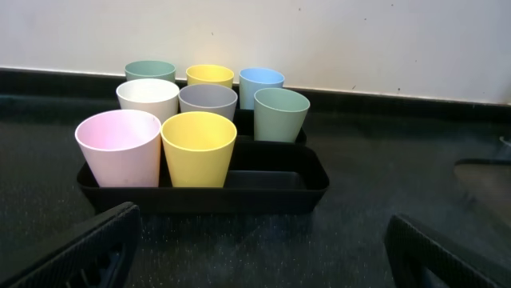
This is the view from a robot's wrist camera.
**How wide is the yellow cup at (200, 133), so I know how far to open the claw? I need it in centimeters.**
~6.3 cm

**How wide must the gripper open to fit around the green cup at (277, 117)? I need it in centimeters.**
~6.4 cm

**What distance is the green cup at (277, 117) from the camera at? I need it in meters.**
~0.322 m

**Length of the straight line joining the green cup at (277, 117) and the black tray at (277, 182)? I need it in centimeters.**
~8.3 cm

